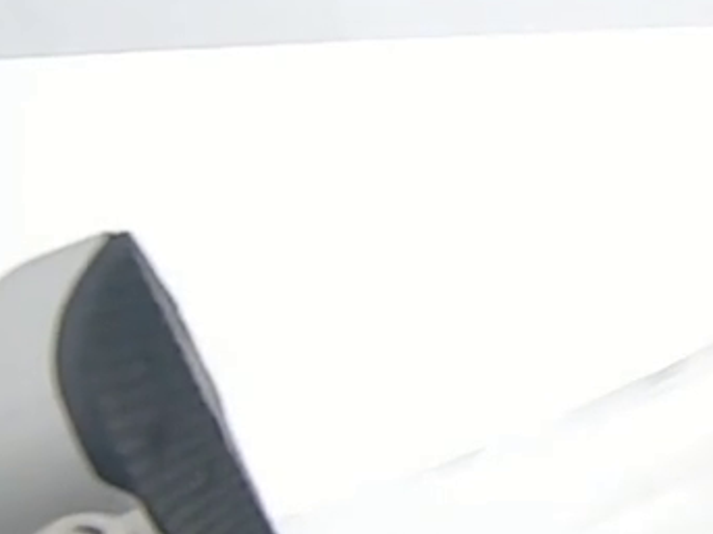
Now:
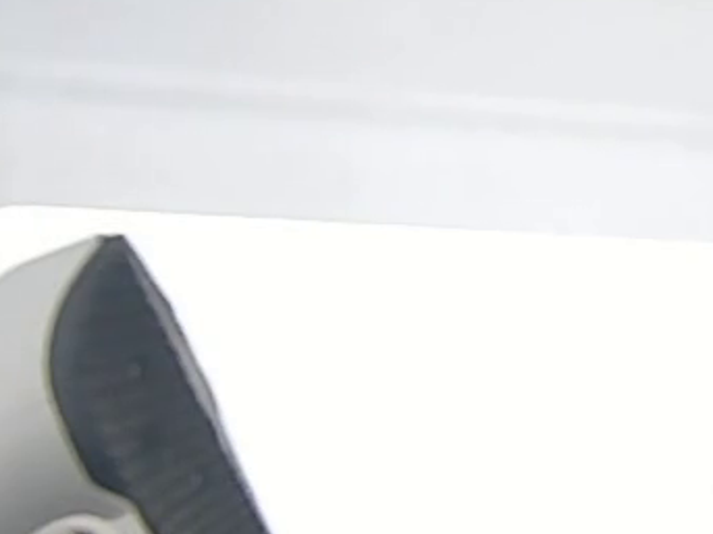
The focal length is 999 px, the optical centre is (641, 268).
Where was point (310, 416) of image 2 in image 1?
[304, 250]
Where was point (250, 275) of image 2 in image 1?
[221, 110]
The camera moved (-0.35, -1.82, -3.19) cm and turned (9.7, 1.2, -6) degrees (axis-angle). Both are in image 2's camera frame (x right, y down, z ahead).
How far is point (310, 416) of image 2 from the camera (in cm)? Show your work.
Match in image 1: (304, 250)
Lens distortion: small
Corrected for the turn = (304, 250) rotated by (-9.7, -1.2, 6) degrees = (272, 383)
Disparity in x = 272 - 310 = -38 px
Pixels from centre = 272 - 641 = -369 px
Depth = (focal length * move right - pixels from centre * move ahead) / disparity = (999 * (-0.35) - (-369) * (-3.19)) / (-38) = (-349.65 - 1177.11) / (-38) = -1526.76 / (-38) = 40.2 cm
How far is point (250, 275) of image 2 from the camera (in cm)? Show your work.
Match in image 1: (221, 110)
Lens distortion: too large to triangulate
Depth ~ 45.8 cm
